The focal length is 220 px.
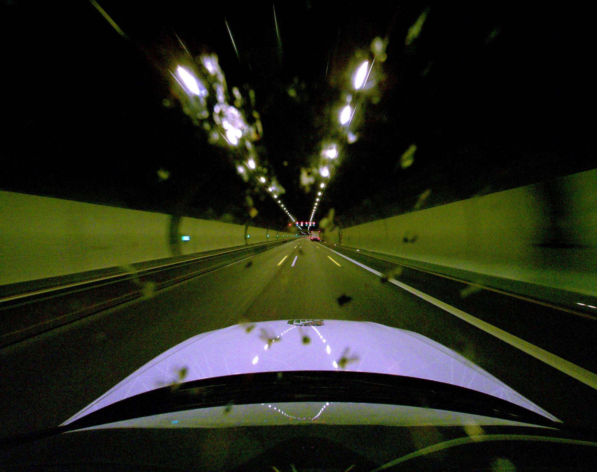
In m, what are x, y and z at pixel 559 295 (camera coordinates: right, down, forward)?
(6.05, 1.41, 5.26)

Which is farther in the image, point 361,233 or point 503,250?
point 361,233

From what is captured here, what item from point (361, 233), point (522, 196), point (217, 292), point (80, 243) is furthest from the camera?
point (361, 233)

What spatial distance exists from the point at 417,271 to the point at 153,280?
971cm

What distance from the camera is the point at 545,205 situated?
251 inches

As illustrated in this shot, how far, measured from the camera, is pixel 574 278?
571 centimetres

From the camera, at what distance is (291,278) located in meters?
8.03

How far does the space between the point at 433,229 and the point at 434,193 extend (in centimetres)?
211

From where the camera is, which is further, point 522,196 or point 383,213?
point 383,213

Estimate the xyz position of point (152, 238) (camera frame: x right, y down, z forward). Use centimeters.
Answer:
(-956, 25, 1426)

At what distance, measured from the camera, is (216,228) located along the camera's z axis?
24.2 metres

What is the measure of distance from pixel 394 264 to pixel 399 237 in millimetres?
5405

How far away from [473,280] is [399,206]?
361 inches

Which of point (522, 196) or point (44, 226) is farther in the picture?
point (44, 226)

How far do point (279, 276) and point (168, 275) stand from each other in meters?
3.67

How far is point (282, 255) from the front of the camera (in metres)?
17.6

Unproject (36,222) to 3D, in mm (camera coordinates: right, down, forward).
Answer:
(-9688, -428, 8132)

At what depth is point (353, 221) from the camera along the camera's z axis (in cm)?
3091

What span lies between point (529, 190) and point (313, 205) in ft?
129

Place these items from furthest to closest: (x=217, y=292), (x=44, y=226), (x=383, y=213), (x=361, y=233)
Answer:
(x=361, y=233) > (x=383, y=213) > (x=44, y=226) > (x=217, y=292)

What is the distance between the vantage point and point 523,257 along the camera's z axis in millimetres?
7125

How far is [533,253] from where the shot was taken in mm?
6833

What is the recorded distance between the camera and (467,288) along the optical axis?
20.9 ft
